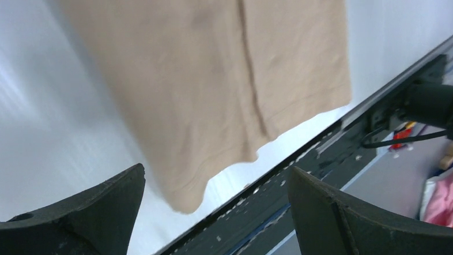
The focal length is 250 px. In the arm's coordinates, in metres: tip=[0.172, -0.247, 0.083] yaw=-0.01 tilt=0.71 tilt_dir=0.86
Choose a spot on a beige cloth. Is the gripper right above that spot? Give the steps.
Beige cloth: at (223, 69)
Going straight down, the gripper lands at: (171, 132)
Gap right in the image ≈ 0.050 m
Gap up in the image ≈ 0.049 m
Image right, in the arm's axes = (cos(yaw), sin(yaw)) = (cos(-0.01), sin(-0.01)) = (1.000, -0.010)
Image up, in the arm's axes = (-sin(yaw), cos(yaw)) = (0.010, 1.000)
Move = gap right × image right + gap up × image up = 0.050 × (1.000, -0.010) + 0.049 × (0.010, 1.000) = (0.050, 0.049) m
Target = tip + move = (0.172, -0.247) + (0.050, 0.049) = (0.222, -0.198) m
Length of the move = √(0.050² + 0.049²) = 0.070 m
Lined up (within 0.02 m)? 0.070 ≥ 0.02, so no
